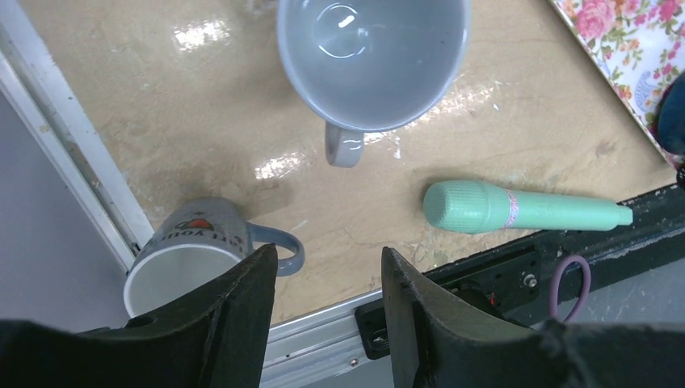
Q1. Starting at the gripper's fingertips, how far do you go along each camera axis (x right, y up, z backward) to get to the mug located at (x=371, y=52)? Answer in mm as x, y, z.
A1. 23, 112, -64

